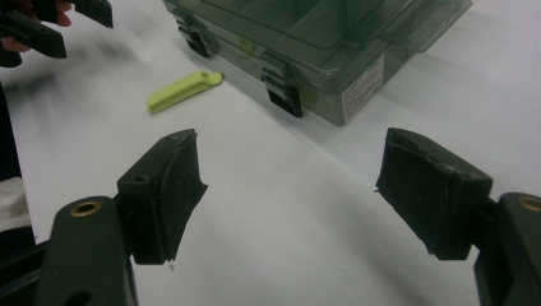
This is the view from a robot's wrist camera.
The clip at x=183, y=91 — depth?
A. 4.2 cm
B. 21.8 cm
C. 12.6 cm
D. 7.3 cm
B
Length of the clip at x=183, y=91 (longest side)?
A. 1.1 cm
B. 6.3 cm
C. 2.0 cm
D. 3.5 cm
B
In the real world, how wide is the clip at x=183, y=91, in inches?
0.6 in
